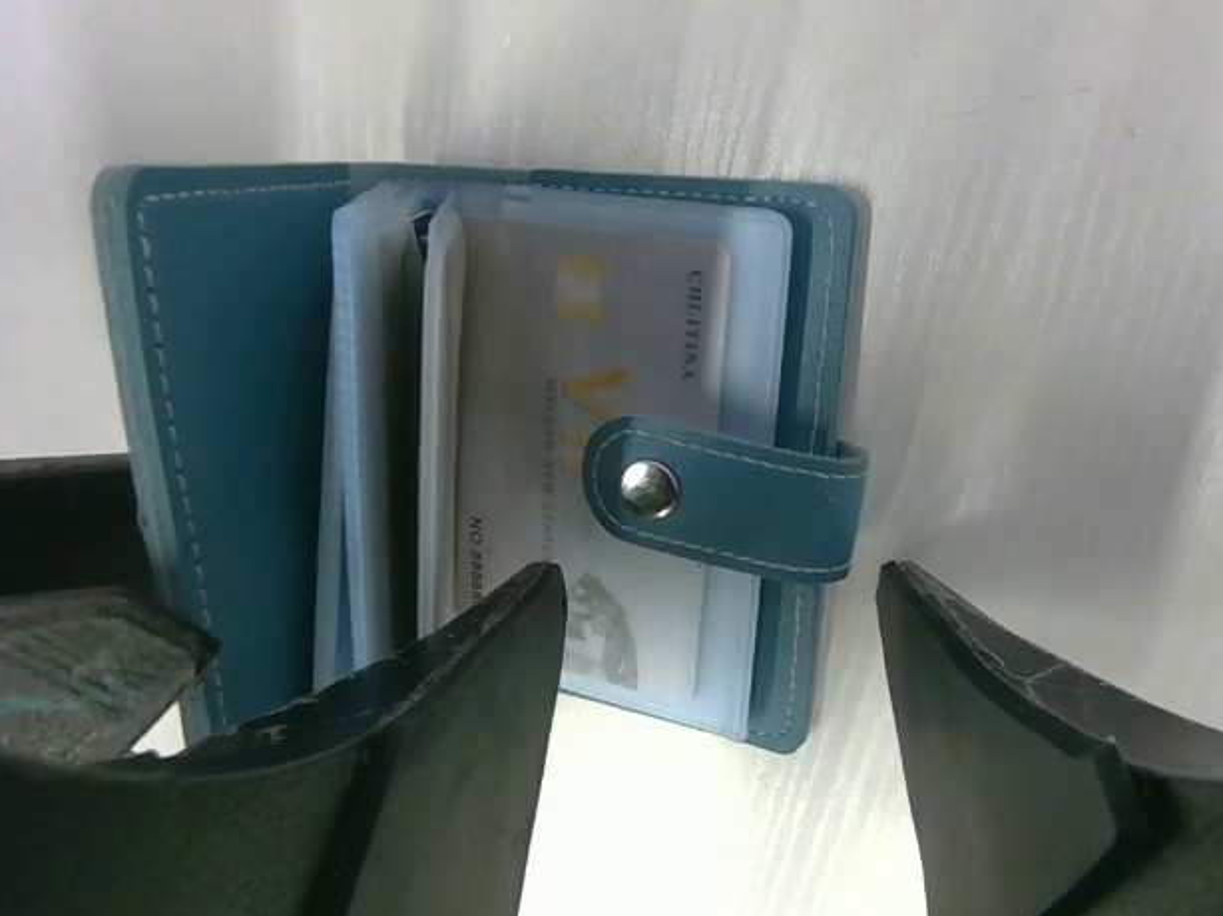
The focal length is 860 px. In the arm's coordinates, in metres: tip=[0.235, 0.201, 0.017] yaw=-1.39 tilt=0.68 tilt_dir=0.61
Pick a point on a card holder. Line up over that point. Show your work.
Card holder: pixel (208, 233)
Where the gripper would land: (721, 575)
Gap right in the picture ~ -0.044 m
Gap up in the picture ~ 0.058 m
Picture right, in the arm's axes = (cos(yaw), sin(yaw)) = (cos(-1.39), sin(-1.39)) = (0.180, -0.984)
Picture up, in the arm's axes = (-sin(yaw), cos(yaw)) = (0.984, 0.180)
Move = gap right * picture right + gap up * picture up = -0.044 * (0.180, -0.984) + 0.058 * (0.984, 0.180) = (0.049, 0.054) m
New position = tip + move = (0.235, 0.201) + (0.049, 0.054) = (0.284, 0.255) m
Length of the move = sqrt(0.049**2 + 0.054**2) = 0.073 m
Lined up before moving (within 0.02 m)? 0.073 >= 0.02, so no
